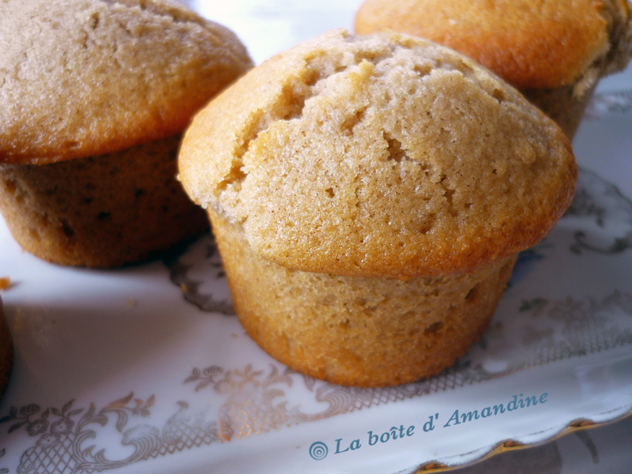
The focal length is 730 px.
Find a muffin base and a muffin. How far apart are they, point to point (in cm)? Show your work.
Muffin base: at (358, 317), depth: about 14.3 cm
Muffin: at (371, 201), depth: about 13.0 cm
Gap across the image: about 2.2 cm
Depth gap = 14.3 - 13.0 = 1.3 cm
Straight-line distance = sqrt(gap across the image^2 + depth gap^2) = sqrt(2.2^2 + 1.3^2) = 2.6 cm
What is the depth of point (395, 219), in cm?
13.0
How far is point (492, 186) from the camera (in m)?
0.133
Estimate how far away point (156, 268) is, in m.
0.186
